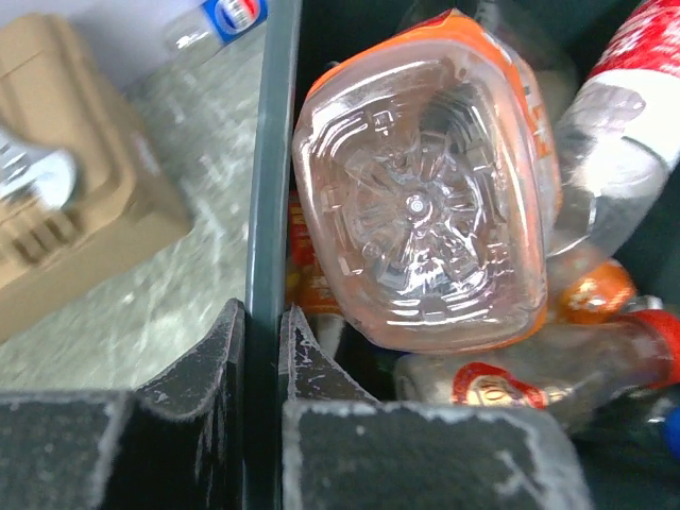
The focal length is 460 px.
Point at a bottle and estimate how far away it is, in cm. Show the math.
Location: (660, 74)
Edges: (573, 102), (675, 164)
Span in the image = √((675 − 573)² + (164 − 102)²) = 119 px
Actual span ≈ 5.5 cm
Distance = focal length × actual span / span in the image = 460 × 5.5 / 119 = 21.3 cm
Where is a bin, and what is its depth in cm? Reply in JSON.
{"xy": [679, 255], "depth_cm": 25.8}
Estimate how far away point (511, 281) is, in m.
0.142
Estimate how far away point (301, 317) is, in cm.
12.5
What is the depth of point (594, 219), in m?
0.220
